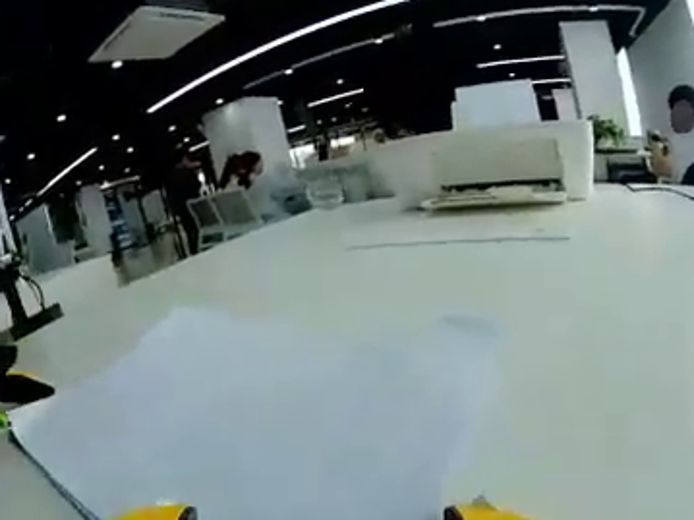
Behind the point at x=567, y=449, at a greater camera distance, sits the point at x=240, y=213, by 3195 mm.
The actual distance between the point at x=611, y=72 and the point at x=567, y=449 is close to 6064 mm.
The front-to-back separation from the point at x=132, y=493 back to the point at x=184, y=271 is 570 mm.
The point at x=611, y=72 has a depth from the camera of 4242 mm.
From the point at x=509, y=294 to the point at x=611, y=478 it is 195 mm.
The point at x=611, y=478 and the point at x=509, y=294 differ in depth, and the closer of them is the point at x=611, y=478.
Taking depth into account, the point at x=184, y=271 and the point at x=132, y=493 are 611 mm apart.
